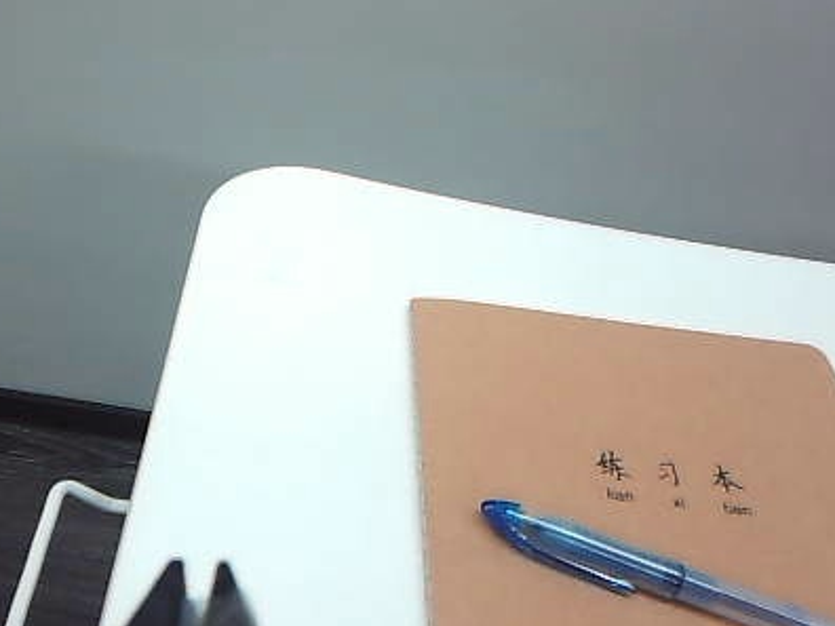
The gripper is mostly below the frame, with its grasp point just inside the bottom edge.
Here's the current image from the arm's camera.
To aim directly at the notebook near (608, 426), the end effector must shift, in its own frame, down.
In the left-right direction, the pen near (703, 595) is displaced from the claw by 14.2 cm right.
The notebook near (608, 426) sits 31.0 cm from the gripper's fingertips.
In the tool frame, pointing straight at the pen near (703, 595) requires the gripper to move down.
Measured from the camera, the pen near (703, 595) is 31.1 cm away.
